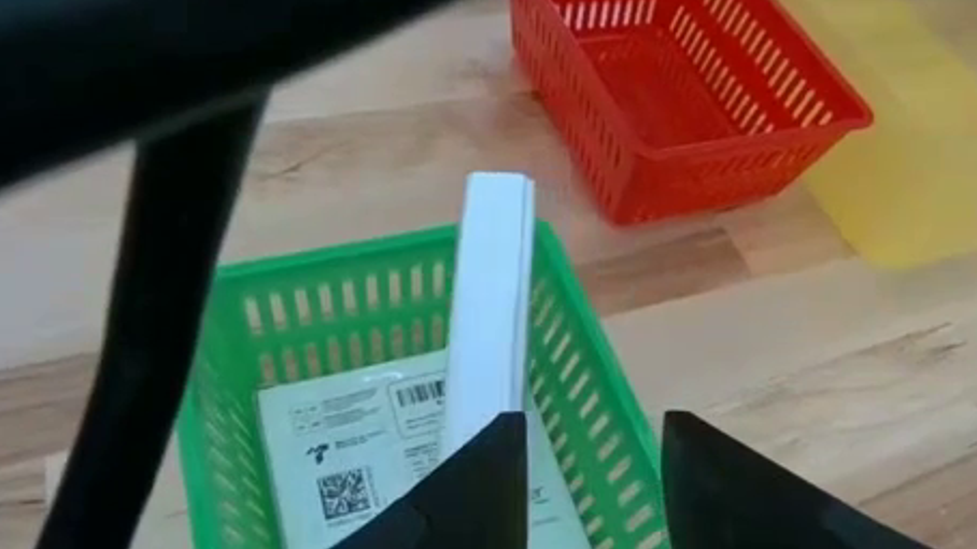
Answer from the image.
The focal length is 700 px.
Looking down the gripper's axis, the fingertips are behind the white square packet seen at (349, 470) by 69 mm.
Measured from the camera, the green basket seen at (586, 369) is 204 mm away.
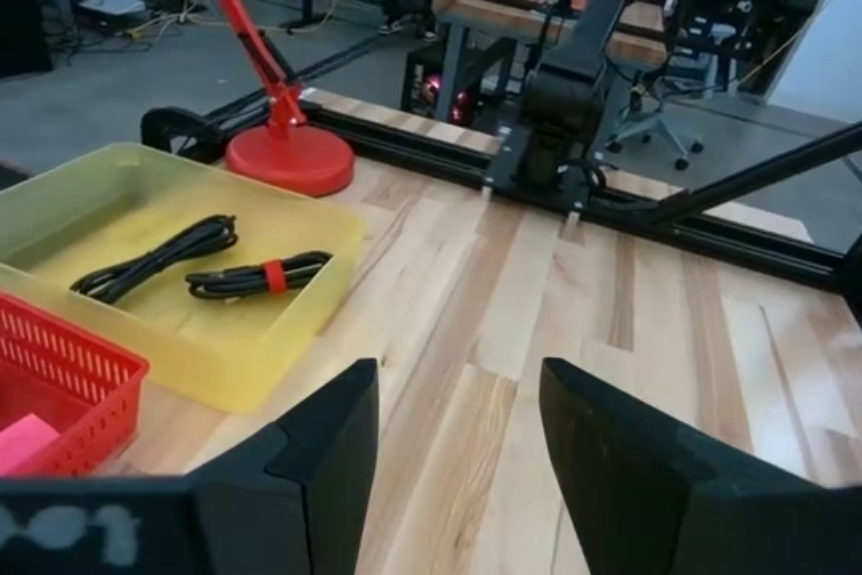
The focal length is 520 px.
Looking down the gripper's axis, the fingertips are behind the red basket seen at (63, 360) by 184 mm.
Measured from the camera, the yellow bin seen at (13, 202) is 391 mm away.
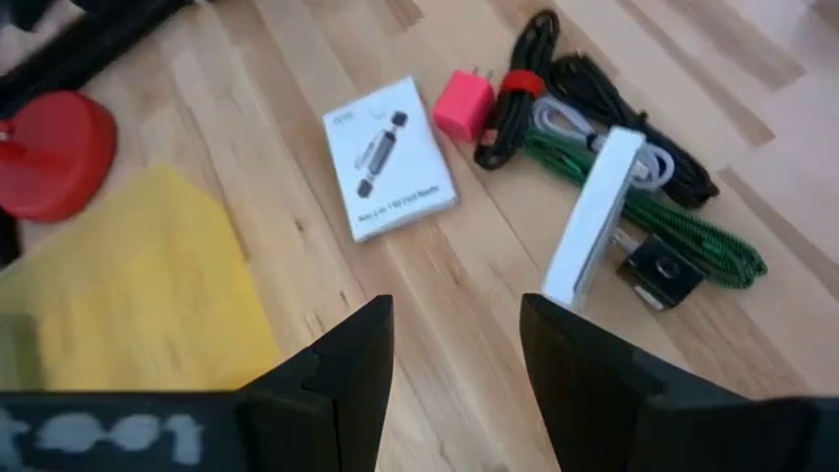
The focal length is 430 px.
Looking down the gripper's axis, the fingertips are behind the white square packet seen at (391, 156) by 245 mm.
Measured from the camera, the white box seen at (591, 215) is 189 mm away.
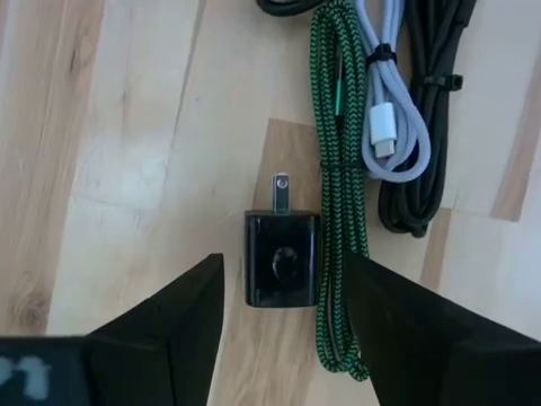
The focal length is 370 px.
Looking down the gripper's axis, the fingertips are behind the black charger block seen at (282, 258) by 36 mm.
